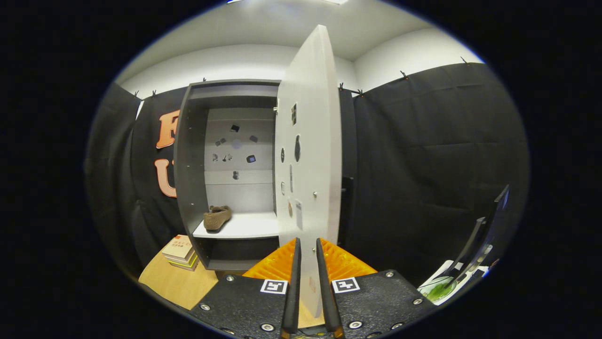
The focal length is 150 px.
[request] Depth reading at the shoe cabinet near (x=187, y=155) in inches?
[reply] 17.1
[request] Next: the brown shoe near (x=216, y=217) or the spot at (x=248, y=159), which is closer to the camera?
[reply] brown shoe near (x=216, y=217)
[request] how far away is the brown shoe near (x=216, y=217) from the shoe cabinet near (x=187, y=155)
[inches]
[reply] 10.9
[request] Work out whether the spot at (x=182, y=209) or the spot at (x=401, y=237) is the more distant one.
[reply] spot at (x=401, y=237)
